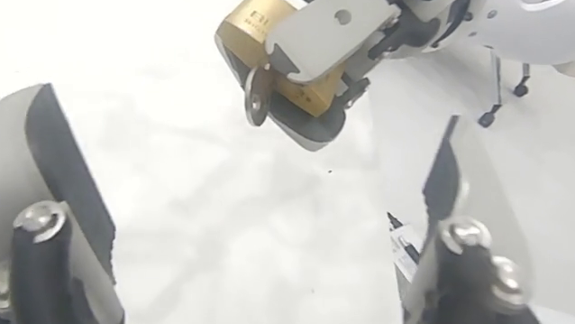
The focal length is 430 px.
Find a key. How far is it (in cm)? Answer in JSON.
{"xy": [258, 97], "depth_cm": 14.4}
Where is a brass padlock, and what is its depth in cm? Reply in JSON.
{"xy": [254, 23], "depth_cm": 14.3}
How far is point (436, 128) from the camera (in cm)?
168.8
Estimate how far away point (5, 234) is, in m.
0.089
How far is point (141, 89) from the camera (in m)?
0.378
